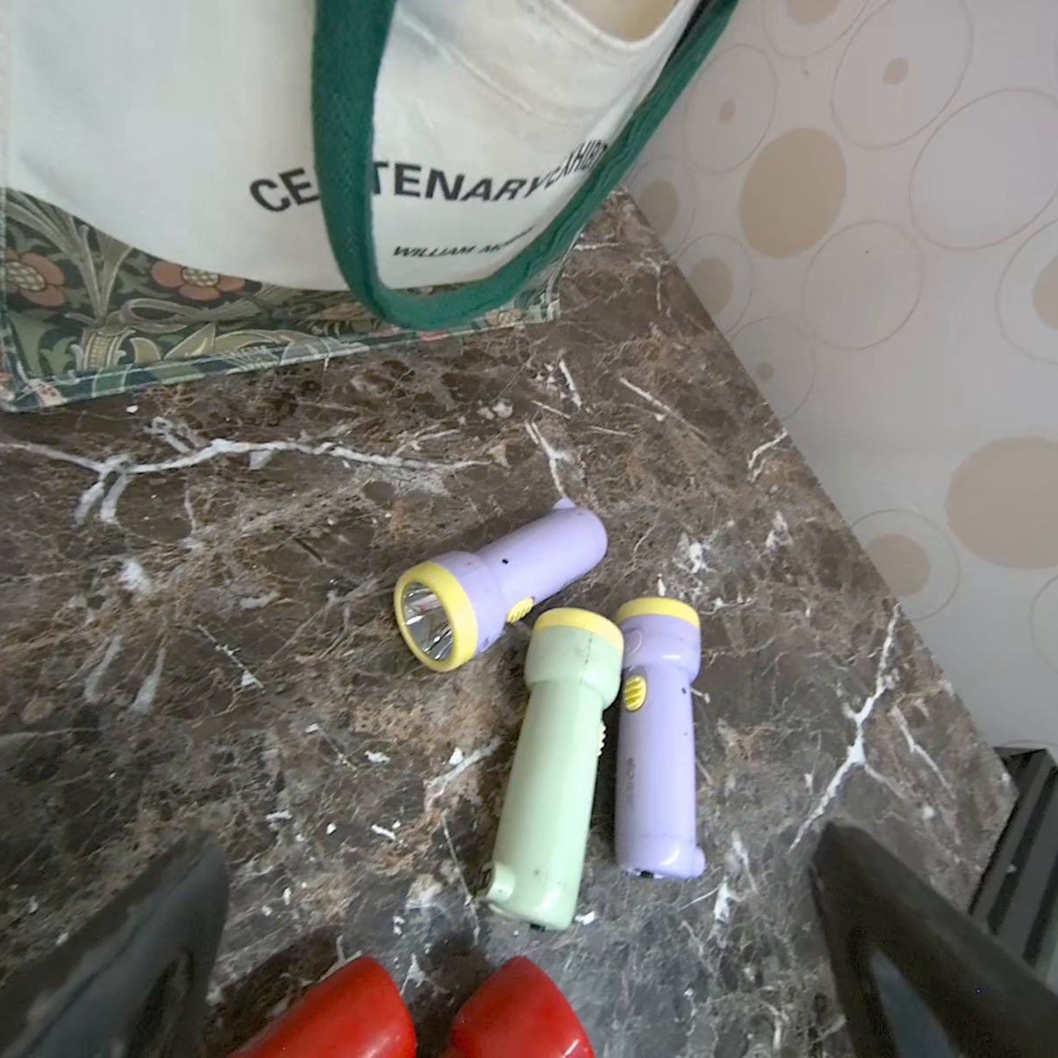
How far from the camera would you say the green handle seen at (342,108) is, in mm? That's 155 millimeters.
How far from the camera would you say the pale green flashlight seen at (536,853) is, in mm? That's 228 millimeters.
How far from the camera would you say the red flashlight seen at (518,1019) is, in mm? That's 194 millimeters.
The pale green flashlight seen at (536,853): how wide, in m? 0.036 meters or so.
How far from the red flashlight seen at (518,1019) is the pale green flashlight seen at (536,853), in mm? Around 48 millimeters.
